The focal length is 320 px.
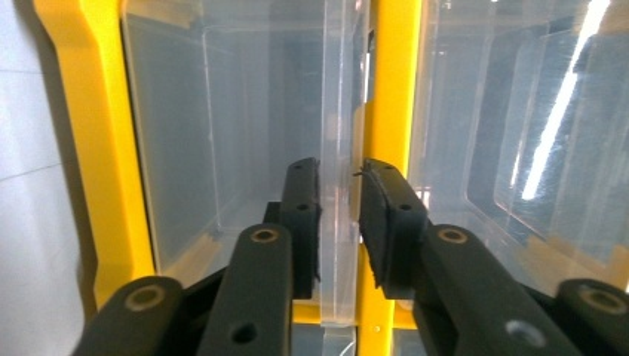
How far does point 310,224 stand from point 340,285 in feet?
0.13

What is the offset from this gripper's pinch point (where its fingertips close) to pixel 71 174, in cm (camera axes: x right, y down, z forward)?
(-9.8, -0.8, 0.6)

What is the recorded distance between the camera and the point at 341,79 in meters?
0.08

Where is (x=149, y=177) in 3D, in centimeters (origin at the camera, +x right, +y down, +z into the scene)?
(-6.4, 0.0, 12.5)

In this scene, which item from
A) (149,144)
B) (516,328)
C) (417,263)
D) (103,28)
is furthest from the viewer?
(149,144)

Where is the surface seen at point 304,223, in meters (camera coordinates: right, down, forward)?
(-0.002, 0.010, 0.074)

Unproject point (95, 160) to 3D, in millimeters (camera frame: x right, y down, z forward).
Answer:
(-74, -6, 108)

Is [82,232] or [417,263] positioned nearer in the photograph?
[417,263]

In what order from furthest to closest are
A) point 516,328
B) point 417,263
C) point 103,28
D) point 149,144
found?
point 149,144
point 103,28
point 417,263
point 516,328

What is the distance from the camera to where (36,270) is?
106 millimetres

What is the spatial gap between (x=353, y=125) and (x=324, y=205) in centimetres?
2.4

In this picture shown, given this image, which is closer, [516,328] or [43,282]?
[516,328]

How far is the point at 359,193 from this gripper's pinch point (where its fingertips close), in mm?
20

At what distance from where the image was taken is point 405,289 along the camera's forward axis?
7.8cm

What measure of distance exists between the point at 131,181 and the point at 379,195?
88 mm

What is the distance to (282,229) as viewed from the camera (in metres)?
0.07

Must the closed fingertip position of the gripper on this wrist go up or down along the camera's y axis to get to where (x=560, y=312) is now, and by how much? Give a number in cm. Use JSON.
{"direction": "down", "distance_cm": 1.9}

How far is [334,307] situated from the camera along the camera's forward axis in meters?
0.11

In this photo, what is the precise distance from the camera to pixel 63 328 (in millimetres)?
117

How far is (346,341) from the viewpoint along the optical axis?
0.12 meters

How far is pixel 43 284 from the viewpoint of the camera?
10.9 centimetres

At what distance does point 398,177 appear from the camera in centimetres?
8.7

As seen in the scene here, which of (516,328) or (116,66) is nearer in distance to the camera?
(516,328)

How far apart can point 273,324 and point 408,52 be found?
0.300 feet

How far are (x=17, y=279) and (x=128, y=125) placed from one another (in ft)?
0.19

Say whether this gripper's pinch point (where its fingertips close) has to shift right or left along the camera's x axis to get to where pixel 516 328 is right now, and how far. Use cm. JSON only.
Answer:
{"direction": "right", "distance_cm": 2.2}

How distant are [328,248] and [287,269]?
1.37 inches
